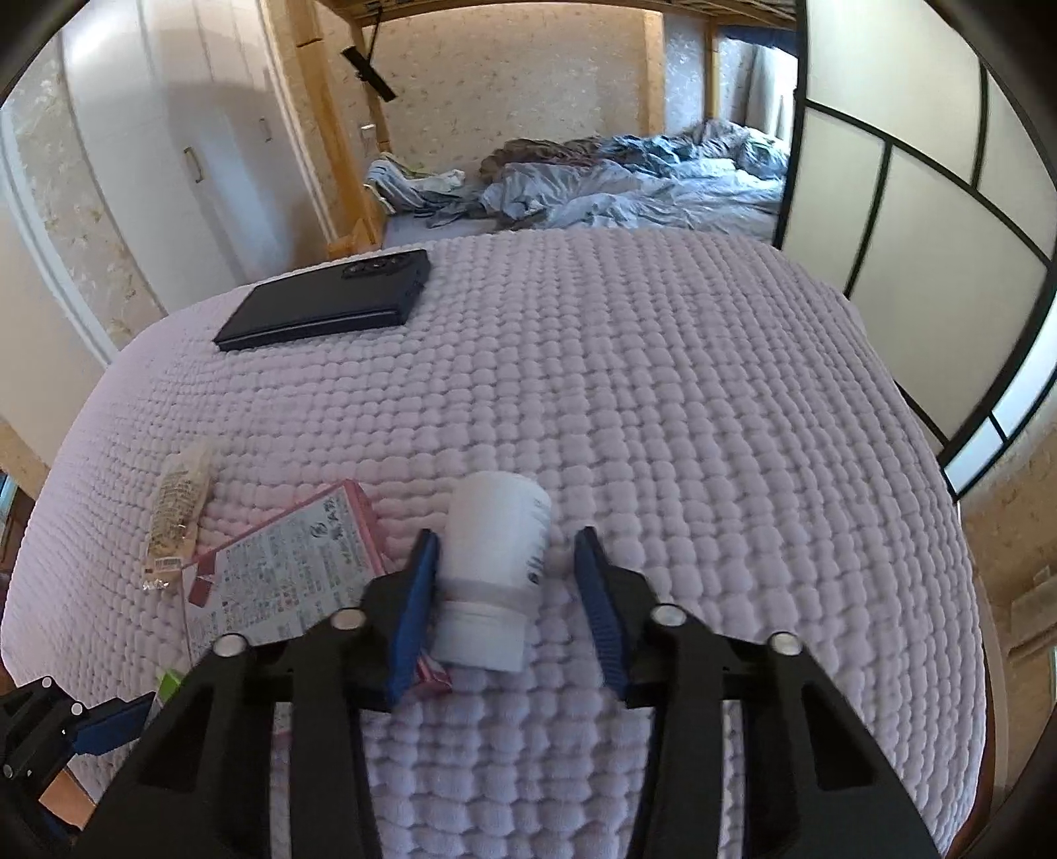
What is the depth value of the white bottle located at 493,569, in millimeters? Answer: 99 millimeters
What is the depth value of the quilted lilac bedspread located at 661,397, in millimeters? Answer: 171 millimeters
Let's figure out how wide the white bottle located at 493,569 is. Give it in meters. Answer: 0.027 meters
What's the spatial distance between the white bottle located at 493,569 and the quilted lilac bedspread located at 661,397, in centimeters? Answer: 11.3 centimeters
